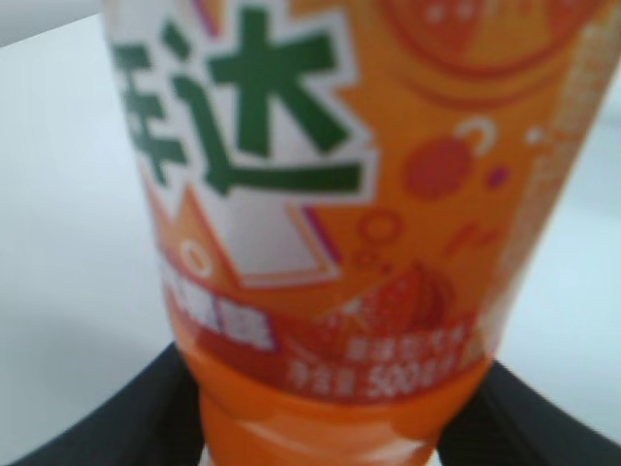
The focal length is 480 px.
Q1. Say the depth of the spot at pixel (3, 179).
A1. Around 25.9 centimetres.

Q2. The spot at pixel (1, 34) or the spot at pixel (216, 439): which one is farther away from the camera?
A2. The spot at pixel (1, 34), I'd say.

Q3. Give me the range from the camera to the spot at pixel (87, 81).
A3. About 35.6 centimetres from the camera.

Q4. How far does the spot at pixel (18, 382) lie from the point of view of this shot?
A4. It's about 16.8 centimetres away.

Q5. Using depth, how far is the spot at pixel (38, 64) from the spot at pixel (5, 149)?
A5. Best guess: 12.6 centimetres.

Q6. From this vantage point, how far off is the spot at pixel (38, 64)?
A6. Its depth is about 37.4 centimetres.

